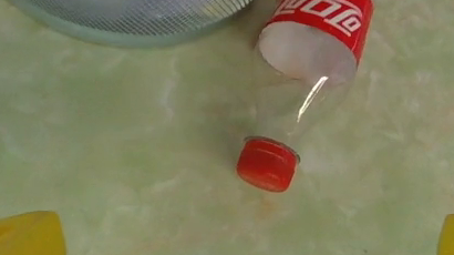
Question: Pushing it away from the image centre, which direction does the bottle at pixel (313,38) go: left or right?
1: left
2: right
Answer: 2

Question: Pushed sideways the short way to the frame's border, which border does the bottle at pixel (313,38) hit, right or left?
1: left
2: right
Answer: 2

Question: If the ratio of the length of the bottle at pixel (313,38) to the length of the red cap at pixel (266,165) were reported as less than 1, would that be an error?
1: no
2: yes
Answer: 2

